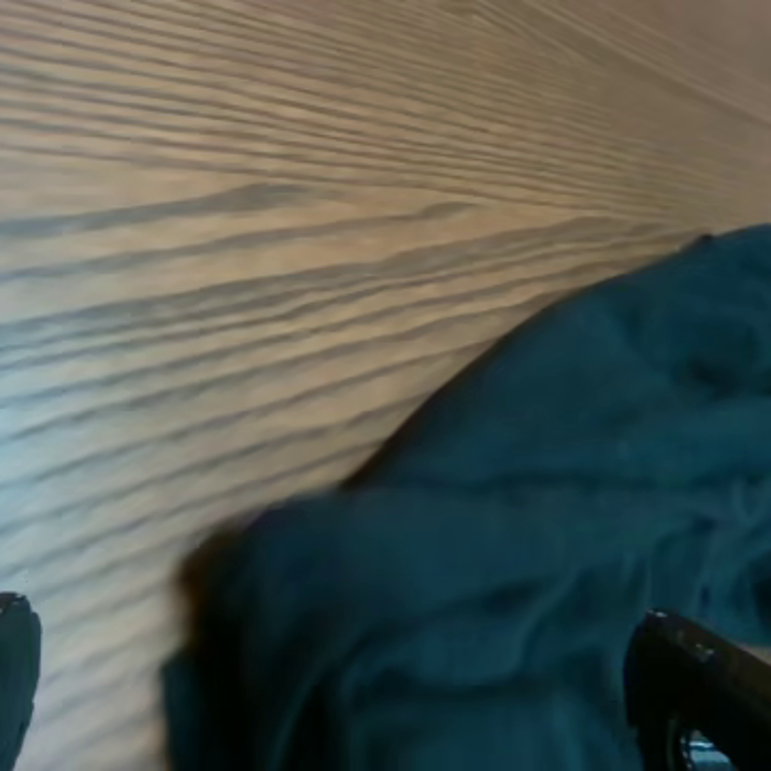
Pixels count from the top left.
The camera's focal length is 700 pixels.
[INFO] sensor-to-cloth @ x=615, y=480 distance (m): 0.21
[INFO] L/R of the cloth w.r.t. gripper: right
